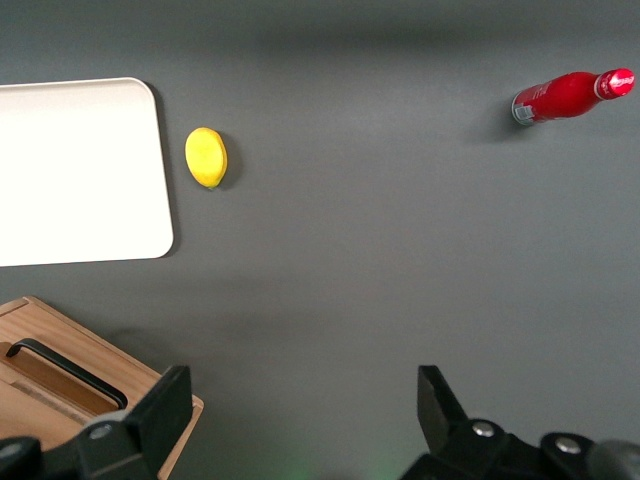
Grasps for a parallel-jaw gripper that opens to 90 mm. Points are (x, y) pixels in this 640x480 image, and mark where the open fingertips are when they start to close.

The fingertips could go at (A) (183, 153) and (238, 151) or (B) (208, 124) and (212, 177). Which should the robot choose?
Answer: A

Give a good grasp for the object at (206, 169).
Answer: [[184, 141], [238, 164]]

